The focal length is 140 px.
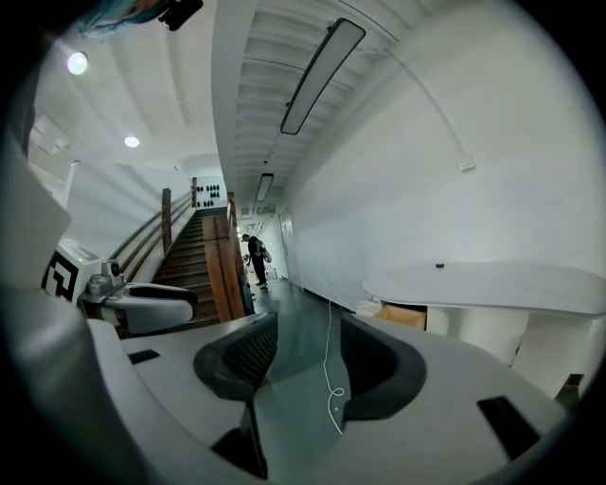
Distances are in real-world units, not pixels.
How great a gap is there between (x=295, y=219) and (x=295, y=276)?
1460 mm

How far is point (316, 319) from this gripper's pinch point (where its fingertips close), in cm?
200.8

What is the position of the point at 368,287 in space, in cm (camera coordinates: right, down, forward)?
(33.8, 23.8, 68.8)

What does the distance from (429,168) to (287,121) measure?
4.346ft

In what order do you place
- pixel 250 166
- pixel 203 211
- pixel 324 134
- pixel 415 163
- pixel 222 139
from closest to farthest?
pixel 415 163 < pixel 222 139 < pixel 324 134 < pixel 250 166 < pixel 203 211

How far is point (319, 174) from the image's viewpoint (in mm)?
1978

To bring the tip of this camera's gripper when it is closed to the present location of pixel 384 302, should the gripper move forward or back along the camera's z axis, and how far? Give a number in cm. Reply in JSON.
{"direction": "forward", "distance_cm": 58.1}

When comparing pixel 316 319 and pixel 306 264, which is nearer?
pixel 316 319

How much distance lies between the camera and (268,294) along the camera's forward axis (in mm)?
3356

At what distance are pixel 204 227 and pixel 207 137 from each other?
315.2cm

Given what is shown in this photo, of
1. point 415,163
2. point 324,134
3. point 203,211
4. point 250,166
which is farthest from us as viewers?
point 203,211

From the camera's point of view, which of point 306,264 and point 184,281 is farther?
point 306,264

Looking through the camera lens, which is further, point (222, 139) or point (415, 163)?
point (222, 139)

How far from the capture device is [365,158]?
47.13 inches

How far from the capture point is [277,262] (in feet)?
16.117

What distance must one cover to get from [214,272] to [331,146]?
1875 millimetres

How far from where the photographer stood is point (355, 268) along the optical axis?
61.72 inches

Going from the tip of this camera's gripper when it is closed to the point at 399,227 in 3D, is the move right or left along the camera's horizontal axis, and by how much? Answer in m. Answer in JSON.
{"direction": "right", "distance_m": 0.774}

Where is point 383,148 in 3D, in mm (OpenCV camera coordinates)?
(681, -810, 1005)

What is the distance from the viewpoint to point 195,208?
14.063 ft

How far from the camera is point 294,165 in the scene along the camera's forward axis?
2.661 m

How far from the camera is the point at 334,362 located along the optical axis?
3.237 feet

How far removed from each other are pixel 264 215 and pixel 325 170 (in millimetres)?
3285

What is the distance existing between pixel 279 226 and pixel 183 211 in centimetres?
284.4

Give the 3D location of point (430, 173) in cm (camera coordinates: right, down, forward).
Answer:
(85.5, -46.3, 72.1)

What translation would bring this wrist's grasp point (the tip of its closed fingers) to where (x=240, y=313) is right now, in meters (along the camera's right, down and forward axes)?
(-0.399, 0.405, 0.712)

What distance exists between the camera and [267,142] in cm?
188.5
